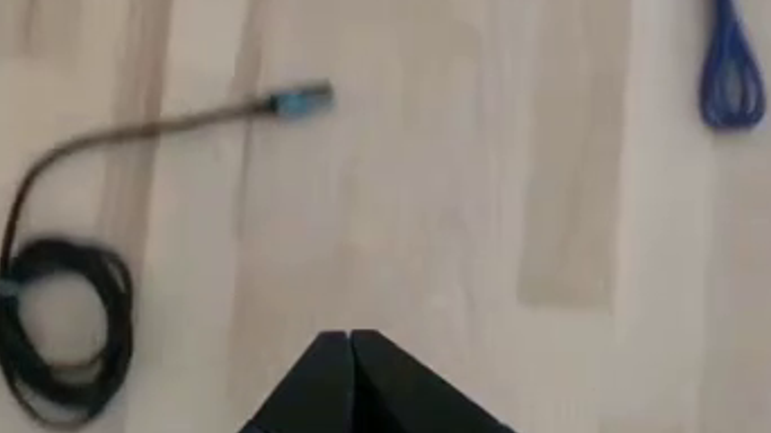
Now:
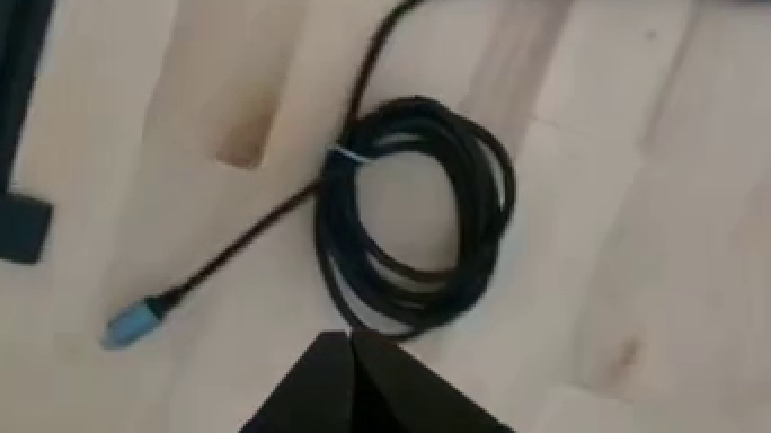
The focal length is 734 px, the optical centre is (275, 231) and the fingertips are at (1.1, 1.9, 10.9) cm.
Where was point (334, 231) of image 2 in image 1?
[8, 344]
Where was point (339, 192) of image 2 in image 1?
[7, 312]
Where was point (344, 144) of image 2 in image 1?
[4, 278]
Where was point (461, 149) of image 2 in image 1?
[91, 262]
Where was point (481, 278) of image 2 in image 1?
[122, 356]
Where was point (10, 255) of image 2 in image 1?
out of view
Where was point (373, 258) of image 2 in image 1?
[41, 360]
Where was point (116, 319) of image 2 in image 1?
out of view
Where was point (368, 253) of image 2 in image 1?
[37, 357]
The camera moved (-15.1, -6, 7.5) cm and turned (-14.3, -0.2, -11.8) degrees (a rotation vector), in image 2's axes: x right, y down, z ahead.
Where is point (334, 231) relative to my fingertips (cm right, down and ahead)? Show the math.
In image 1: (8, 344)
Lens distortion: small
With the camera's turn undone = (8, 344) rotated by (14.3, 0.2, 11.8) degrees = (12, 104)
Parallax in x = 12 - 334 = -322 px
Pixels from centre = 12 - 275 = -263 px
Depth = (focal length * move right - pixels from centre * move ahead) / parallax = (734 * (-15.1) - (-263) * 7.5) / (-322) = (-11083.4 - (-1972.5)) / (-322) = -9110.9 / (-322) = 28.3 cm
Right of the camera = (x - centre x) * depth / focal length = (334 - 275) * 28.3 / 734 = 2.3 cm
Down from the camera = (y - centre y) * depth / focal length = (231 - 231) * 28.3 / 734 = 0.0 cm
Offset = (right, down, depth) - fingertips = (2.3, 0.0, 28.3) - (1.1, 1.9, 10.9) = (1.2, -1.9, 17.4) cm
If I closed now, would that point be between the fingertips? no
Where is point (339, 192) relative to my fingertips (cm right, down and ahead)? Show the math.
In image 1: (7, 312)
Lens distortion: small
With the camera's turn undone = (7, 312) rotated by (14.3, 0.2, 11.8) degrees = (14, 72)
Parallax in x = 14 - 339 = -325 px
Pixels from centre = 14 - 275 = -261 px
Depth = (focal length * move right - pixels from centre * move ahead) / parallax = (734 * (-15.1) - (-261) * 7.5) / (-325) = (-11083.4 - (-1957.5)) / (-325) = -9125.9 / (-325) = 28.1 cm
Right of the camera = (x - centre x) * depth / focal length = (339 - 275) * 28.1 / 734 = 2.5 cm
Down from the camera = (y - centre y) * depth / focal length = (192 - 231) * 28.1 / 734 = -1.5 cm
Offset = (right, down, depth) - fingertips = (2.5, -1.5, 28.1) - (1.1, 1.9, 10.9) = (1.4, -3.4, 17.2) cm
If I closed now, would that point be between the fingertips? no
